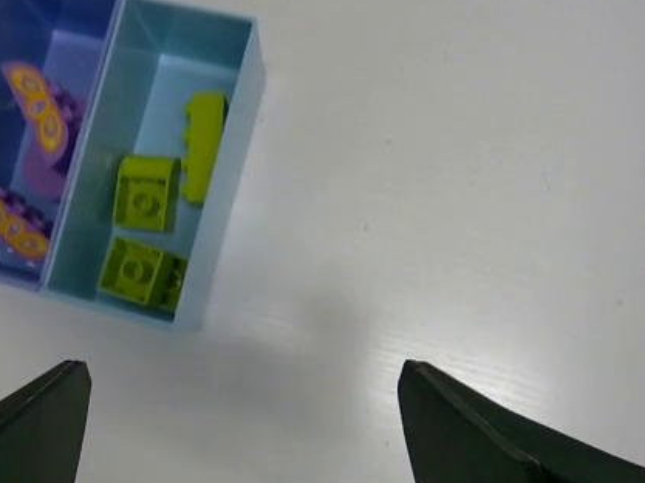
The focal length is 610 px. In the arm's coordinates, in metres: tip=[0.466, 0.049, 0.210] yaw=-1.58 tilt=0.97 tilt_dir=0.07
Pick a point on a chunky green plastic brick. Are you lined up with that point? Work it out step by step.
Chunky green plastic brick: pixel (138, 268)
Spot straight below the gripper: (287, 362)
Gap right in the image ≈ -0.082 m
Gap up in the image ≈ 0.054 m
Image right, in the arm's axes = (cos(yaw), sin(yaw)) = (cos(-1.58), sin(-1.58)) = (-0.009, -1.000)
Image up, in the arm's axes = (-sin(yaw), cos(yaw)) = (1.000, -0.009)
Move = gap right × image right + gap up × image up = -0.082 × (-0.009, -1.000) + 0.054 × (1.000, -0.009) = (0.055, 0.082) m
New position = tip + move = (0.466, 0.049) + (0.055, 0.082) = (0.521, 0.131) m
Distance to move = √(0.055² + 0.082²) = 0.099 m
Lined up (within 0.02 m)? 0.099 ≥ 0.02, so no
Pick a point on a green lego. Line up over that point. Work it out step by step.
Green lego: pixel (144, 206)
Spot straight below the gripper: (287, 362)
Gap right in the image ≈ -0.084 m
Gap up in the image ≈ 0.094 m
Image right, in the arm's axes = (cos(yaw), sin(yaw)) = (cos(-1.58), sin(-1.58)) = (-0.009, -1.000)
Image up, in the arm's axes = (-sin(yaw), cos(yaw)) = (1.000, -0.009)
Move = gap right × image right + gap up × image up = -0.084 × (-0.009, -1.000) + 0.094 × (1.000, -0.009) = (0.095, 0.083) m
New position = tip + move = (0.466, 0.049) + (0.095, 0.083) = (0.561, 0.132) m
Distance to move = √(0.095² + 0.083²) = 0.126 m
Already lined up (within 0.02 m)? 0.126 ≥ 0.02, so no
